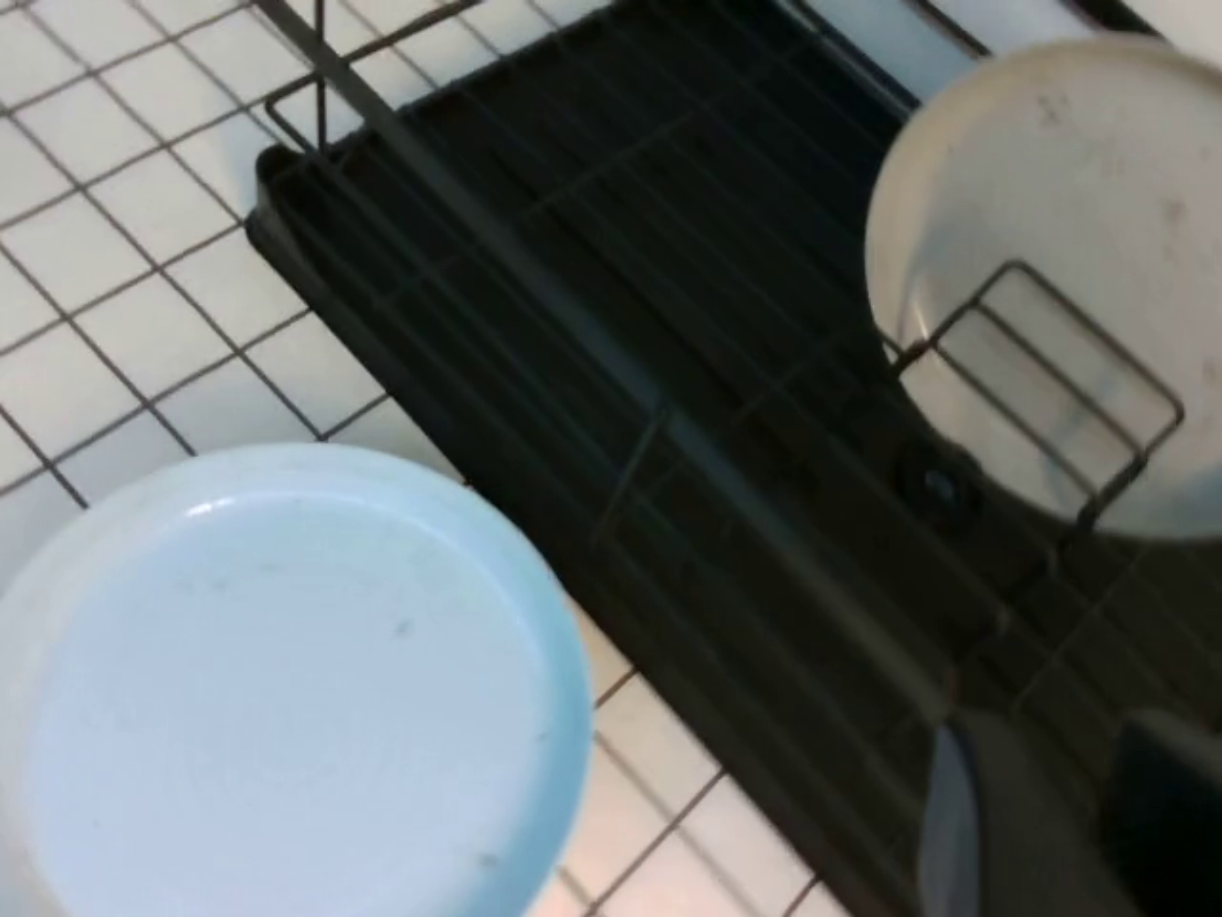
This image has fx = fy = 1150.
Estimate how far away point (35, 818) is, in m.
0.345
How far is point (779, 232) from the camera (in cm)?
55.2
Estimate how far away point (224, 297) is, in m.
0.453
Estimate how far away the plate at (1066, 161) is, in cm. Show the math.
Actual span ≈ 18.3 cm
Edge pixels: (1044, 46), (1044, 509)
Apparent span = 509 - 46 = 463 px
Depth = focal length × actual span / apparent span = 1150 × 18.3 / 463 = 45.5 cm
